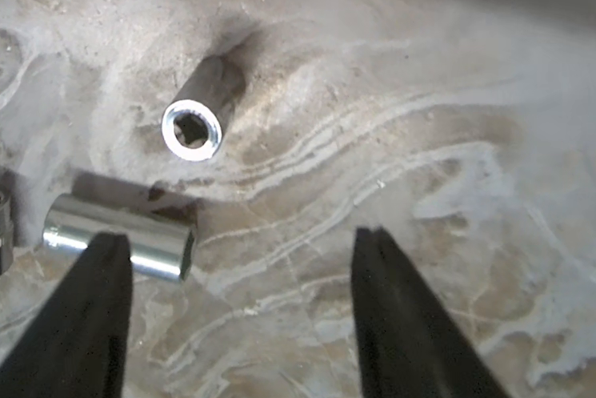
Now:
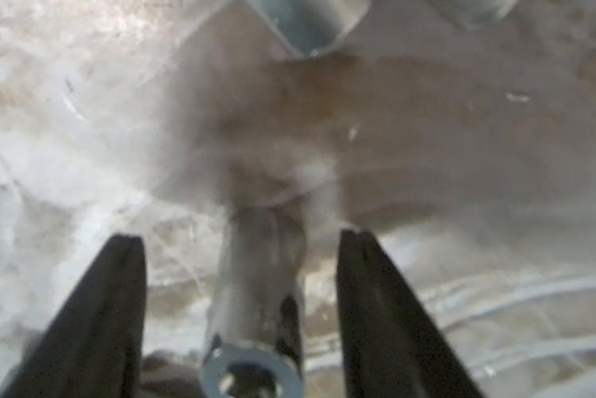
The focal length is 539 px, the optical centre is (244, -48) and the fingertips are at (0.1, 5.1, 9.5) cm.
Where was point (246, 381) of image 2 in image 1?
[189, 133]
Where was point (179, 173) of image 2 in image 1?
[163, 34]
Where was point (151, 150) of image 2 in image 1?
[145, 18]
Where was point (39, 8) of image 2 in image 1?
out of view
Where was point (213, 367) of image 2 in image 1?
[171, 124]
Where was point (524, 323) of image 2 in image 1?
[396, 139]
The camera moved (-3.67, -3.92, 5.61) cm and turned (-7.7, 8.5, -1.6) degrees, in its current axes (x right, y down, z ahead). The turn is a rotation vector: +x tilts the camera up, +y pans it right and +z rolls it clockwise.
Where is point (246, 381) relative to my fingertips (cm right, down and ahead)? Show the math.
Same point in image 1: (189, 133)
Lens distortion: small
With the camera's turn undone = (189, 133) rotated by (7.7, -8.5, 1.6) degrees = (106, 56)
Shift in y = 56 - 381 = -325 px
Pixels from centre = 56 - (-48) = 104 px
Depth = (focal length * move down - pixels from centre * move ahead) / shift = (539 * (-3.92) - 104 * 5.61) / (-325) = (-2112.88 - 583.44) / (-325) = -2696.32 / (-325) = 8.3 cm
Right of the camera ~ 0.0 cm
Down from the camera ~ 6.2 cm
Offset = (right, down, depth) - fingertips = (0.0, 6.2, 8.3) - (0.1, 5.1, 9.5) = (-0.1, 1.1, -1.2) cm
Between the fingers? yes
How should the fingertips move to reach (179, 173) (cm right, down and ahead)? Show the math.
Same point in image 1: (163, 34)
Lens distortion: small
With the camera's turn undone = (163, 34) rotated by (7.7, -8.5, 1.6) degrees = (79, -41)
Shift in y = -41 - 173 = -214 px
Pixels from centre = -41 - (-48) = 7 px
Depth = (focal length * move down - pixels from centre * move ahead) / shift = (539 * (-3.92) - 7 * 5.61) / (-214) = (-2112.88 - 39.27) / (-214) = -2152.15 / (-214) = 10.1 cm
Right of the camera ~ -1.2 cm
Down from the camera ~ 3.8 cm
Offset = (right, down, depth) - fingertips = (-1.2, 3.8, 10.1) - (0.1, 5.1, 9.5) = (-1.3, -1.3, 0.6) cm
Between the fingers? maybe
